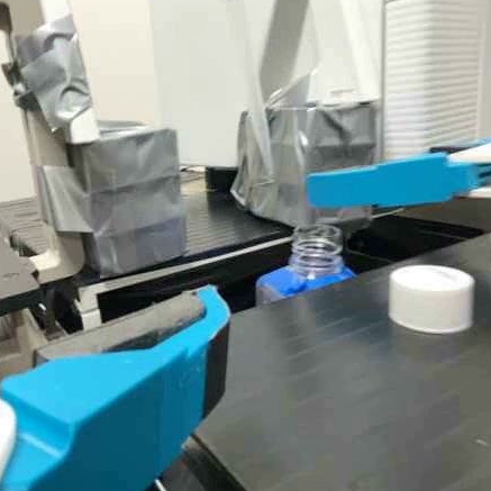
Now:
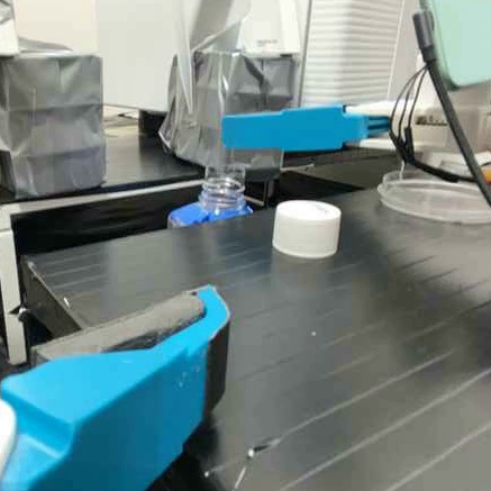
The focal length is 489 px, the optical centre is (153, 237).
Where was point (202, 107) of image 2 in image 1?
[279, 163]
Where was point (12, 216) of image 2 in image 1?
[98, 295]
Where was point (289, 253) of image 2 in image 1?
[411, 327]
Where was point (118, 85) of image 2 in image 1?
[183, 145]
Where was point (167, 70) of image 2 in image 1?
[236, 126]
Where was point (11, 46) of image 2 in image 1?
[92, 133]
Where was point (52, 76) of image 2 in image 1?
[130, 155]
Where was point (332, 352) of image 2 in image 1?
out of view
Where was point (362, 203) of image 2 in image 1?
[478, 256]
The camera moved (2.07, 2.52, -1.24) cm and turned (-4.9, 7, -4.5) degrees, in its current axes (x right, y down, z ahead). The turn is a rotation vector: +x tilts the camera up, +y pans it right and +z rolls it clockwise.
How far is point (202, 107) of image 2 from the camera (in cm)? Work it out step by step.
Match in image 1: (279, 163)
Lens distortion: small
Without the rotation = (279, 163) rotated by (4.9, -7, 4.5) degrees = (225, 130)
Parallax in x = 225 - 202 = 23 px
Pixels from centre = 225 - 153 = 72 px
Depth = (focal length * move right - pixels from centre * move ahead) / parallax = (489 * 2.07 - 72 * (-1.24)) / 23 = (1012.23 - (-89.28)) / 23 = 1101.51 / 23 = 47.9 cm
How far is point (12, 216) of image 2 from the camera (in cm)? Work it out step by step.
Match in image 1: (98, 295)
Lens distortion: small
Without the rotation = (98, 295) rotated by (4.9, -7, 4.5) degrees = (34, 247)
Parallax in y = 247 - 216 = 31 px
Pixels from centre = 247 - 237 = 10 px
Depth = (focal length * move down - pixels from centre * move ahead) / parallax = (489 * 2.52 - 10 * (-1.24)) / 31 = (1232.28 - (-12.4)) / 31 = 1244.68 / 31 = 40.2 cm
